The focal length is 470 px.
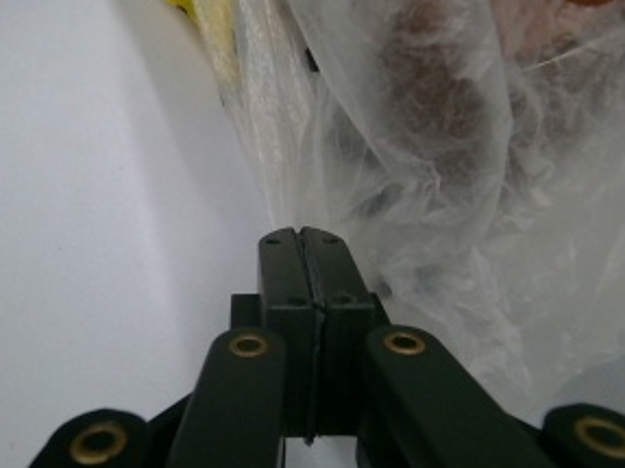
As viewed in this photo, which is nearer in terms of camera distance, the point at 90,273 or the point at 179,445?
the point at 179,445

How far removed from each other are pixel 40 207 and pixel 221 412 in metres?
0.114

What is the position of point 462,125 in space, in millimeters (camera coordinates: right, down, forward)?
(39, -29, 129)

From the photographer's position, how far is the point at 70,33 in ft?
0.560

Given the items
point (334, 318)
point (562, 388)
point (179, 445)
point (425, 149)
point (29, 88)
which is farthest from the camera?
point (29, 88)

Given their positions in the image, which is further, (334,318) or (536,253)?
(536,253)

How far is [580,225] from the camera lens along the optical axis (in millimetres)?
120

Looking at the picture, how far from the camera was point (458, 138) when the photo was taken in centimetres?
12.8

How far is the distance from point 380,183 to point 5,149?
12.4 cm

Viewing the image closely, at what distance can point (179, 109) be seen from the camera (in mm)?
153

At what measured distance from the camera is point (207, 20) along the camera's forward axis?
14.0cm

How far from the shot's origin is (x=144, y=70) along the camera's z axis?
16.1 centimetres

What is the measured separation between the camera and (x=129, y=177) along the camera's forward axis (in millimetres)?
142

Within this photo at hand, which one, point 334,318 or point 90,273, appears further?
point 90,273

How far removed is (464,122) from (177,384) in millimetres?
100

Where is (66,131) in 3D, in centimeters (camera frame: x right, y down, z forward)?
(-8.3, -3.5, 15.0)

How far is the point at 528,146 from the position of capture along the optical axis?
0.135 metres

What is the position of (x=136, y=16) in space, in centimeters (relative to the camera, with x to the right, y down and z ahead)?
(-6.7, -8.3, 17.4)

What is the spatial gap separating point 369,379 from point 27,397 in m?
0.094

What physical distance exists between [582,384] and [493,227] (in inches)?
1.52

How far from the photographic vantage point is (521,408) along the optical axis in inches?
4.00

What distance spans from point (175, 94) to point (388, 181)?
0.266 ft

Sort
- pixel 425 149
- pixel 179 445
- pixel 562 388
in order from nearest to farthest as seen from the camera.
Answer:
pixel 179 445, pixel 562 388, pixel 425 149
